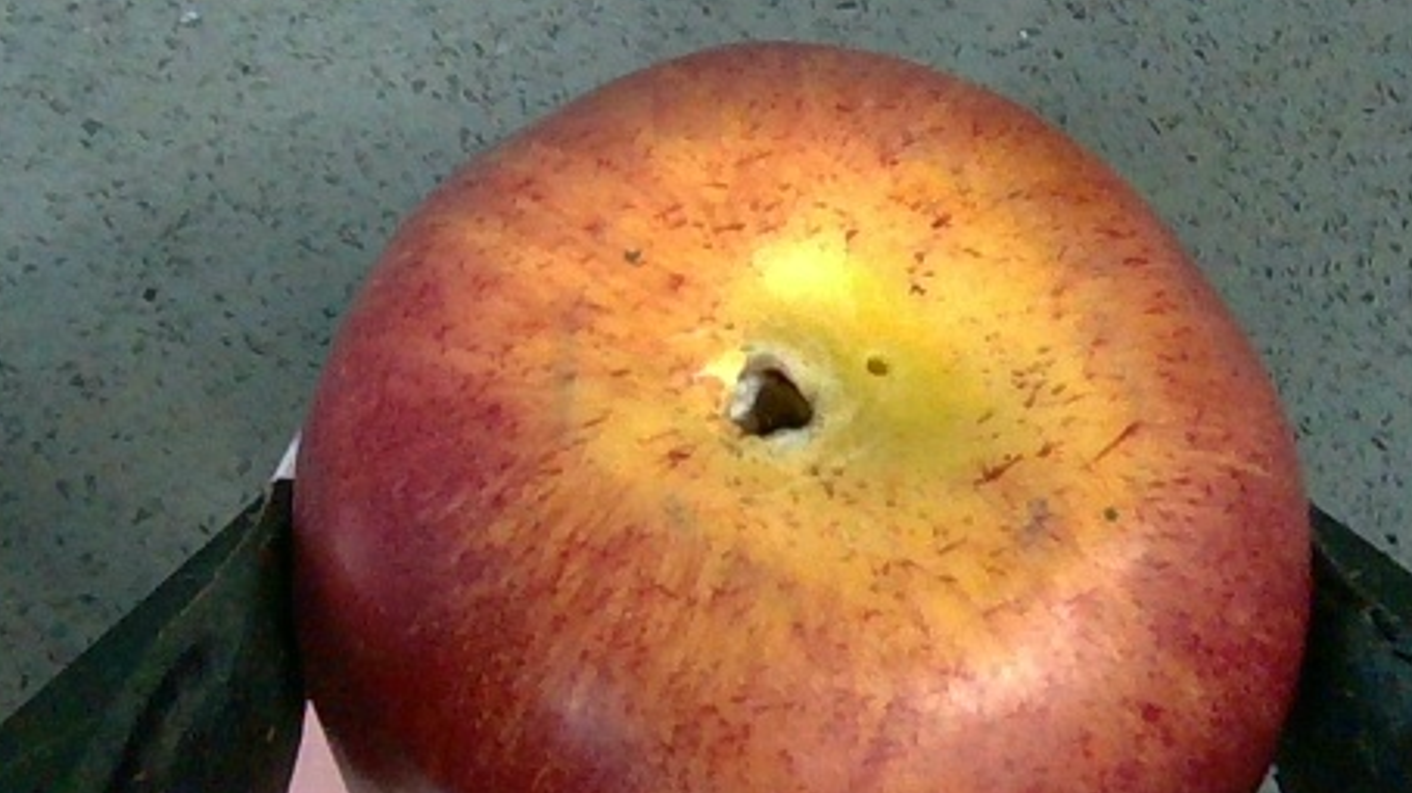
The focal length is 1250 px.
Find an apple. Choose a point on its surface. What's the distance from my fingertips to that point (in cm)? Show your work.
Where the fingertips would meet: at (756, 531), depth ≈ 10.2 cm
Apple: at (797, 517), depth ≈ 7.2 cm
Ahead = object depth − fingertip depth = 7.2 − 10.2 = -3.0 cm
Right of the fingertips ≈ 0.0 cm
Down from the fingertips ≈ -0.7 cm
Distance = √(ahead² + right² + down²) = √((-3.0)² + 0.0² + (-0.7)²) = 3.1 cm
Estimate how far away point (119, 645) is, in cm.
7.9
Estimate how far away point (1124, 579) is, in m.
0.072
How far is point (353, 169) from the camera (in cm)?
22.4
